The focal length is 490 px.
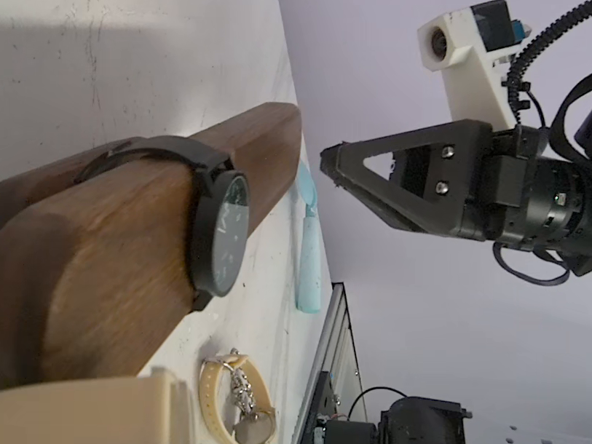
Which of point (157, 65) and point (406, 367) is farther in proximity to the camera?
point (406, 367)

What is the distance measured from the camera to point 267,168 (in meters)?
0.22

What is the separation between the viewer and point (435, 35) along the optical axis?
1.192 feet

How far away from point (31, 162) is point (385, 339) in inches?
29.93

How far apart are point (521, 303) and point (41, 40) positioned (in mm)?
775

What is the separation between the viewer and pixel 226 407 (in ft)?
1.21

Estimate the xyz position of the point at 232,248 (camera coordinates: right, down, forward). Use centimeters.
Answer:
(-2.2, 0.8, 16.5)

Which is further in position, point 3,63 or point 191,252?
point 3,63

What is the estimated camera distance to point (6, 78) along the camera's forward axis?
18.1 centimetres

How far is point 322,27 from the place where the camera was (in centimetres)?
73.1

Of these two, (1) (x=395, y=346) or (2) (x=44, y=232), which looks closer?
(2) (x=44, y=232)

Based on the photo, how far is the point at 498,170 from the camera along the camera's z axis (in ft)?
1.06

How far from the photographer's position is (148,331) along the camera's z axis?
126mm

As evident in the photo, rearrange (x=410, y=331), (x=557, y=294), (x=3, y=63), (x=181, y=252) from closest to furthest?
(x=181, y=252) < (x=3, y=63) < (x=557, y=294) < (x=410, y=331)

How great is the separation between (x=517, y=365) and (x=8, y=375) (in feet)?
2.86

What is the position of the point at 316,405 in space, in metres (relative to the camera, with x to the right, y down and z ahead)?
(0.016, 0.199, 0.599)

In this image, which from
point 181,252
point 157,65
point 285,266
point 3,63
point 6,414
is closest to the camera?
point 6,414

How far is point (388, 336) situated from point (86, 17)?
0.74 m

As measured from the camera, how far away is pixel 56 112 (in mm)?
210

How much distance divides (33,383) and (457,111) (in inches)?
13.52

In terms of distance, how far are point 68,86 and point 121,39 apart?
6.4cm

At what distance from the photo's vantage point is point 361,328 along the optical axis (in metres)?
0.88

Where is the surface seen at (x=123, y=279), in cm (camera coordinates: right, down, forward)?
(-4.1, 1.3, 11.1)
